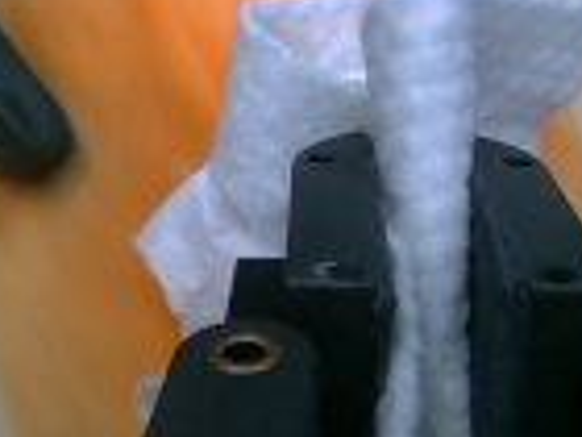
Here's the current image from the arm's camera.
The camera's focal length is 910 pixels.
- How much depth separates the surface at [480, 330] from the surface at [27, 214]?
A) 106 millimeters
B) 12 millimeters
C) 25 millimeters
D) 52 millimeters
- D)
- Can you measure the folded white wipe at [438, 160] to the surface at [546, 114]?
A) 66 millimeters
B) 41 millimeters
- B)
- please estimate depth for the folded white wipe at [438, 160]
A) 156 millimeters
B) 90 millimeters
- B)
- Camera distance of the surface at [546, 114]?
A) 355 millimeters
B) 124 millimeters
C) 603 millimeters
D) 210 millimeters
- B)
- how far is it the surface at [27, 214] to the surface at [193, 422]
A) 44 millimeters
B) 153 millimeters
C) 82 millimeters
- C)
